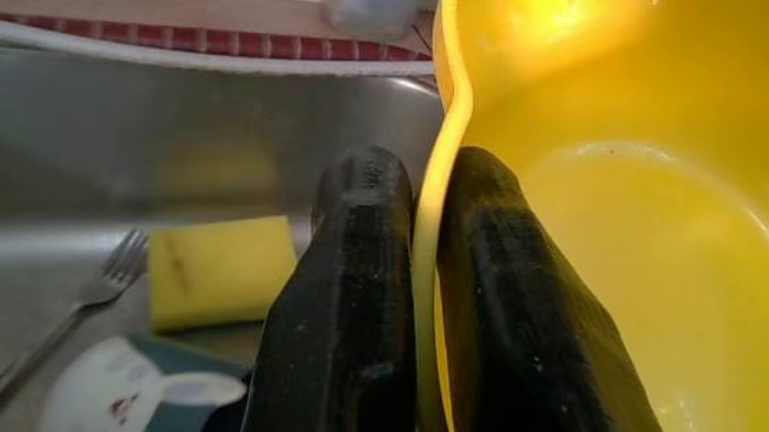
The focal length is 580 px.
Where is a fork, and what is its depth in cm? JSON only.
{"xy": [22, 359], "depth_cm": 32.2}
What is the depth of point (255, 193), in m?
0.41
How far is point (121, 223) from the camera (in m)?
0.39
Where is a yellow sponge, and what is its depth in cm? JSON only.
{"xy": [220, 274], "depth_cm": 36.6}
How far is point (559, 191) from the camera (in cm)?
14.2
